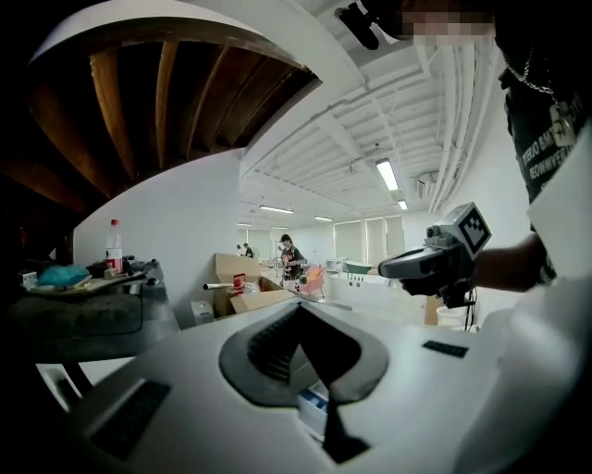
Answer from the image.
**Question:** Is the spot at pixel (277, 124) in excess of 0.7 metres from the lens? Write 1 for yes and 0 for no.
**Answer:** 1

**Question:** Is it the case that the spot at pixel (215, 240) is closer to the camera than the spot at pixel (362, 207)? Write 1 for yes and 0 for no.
**Answer:** 1

**Question:** Checking: how far is the spot at pixel (206, 298) from my camera right now? Use m.
**Answer:** 1.34 metres

